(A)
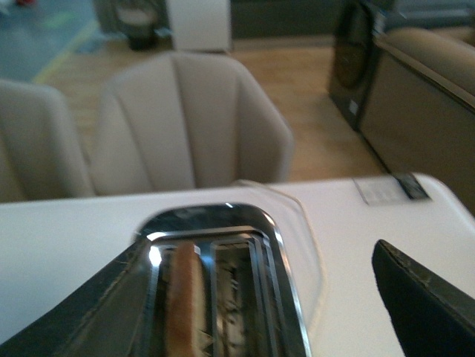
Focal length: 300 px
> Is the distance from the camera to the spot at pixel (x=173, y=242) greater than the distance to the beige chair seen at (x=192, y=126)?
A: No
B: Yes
A
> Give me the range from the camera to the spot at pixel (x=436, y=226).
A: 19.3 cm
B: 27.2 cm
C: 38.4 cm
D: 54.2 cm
D
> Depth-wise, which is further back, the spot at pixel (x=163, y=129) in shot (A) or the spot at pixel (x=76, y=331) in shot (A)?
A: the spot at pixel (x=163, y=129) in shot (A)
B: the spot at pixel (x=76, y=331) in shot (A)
A
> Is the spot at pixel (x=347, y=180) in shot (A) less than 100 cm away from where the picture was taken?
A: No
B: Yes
B
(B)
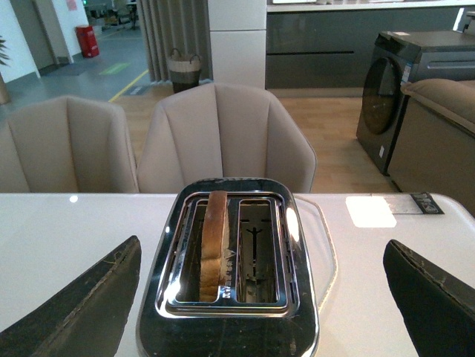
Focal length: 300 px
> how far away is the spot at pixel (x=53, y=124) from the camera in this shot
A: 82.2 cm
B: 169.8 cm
A
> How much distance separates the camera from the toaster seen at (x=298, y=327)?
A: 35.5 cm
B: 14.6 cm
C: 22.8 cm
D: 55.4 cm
C
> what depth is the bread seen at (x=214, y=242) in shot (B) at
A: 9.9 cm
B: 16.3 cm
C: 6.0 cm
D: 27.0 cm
D
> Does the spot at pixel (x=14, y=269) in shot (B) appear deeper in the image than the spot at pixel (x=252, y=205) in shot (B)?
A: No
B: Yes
B
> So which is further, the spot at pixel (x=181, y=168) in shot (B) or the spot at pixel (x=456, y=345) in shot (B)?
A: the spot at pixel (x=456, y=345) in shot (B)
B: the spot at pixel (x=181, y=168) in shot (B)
B
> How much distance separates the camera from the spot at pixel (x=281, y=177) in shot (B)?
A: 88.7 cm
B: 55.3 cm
A
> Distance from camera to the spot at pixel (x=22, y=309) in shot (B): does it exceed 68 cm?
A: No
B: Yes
A
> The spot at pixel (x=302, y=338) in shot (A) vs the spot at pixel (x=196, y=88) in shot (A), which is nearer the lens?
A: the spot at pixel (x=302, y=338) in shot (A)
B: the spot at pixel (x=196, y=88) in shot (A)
A
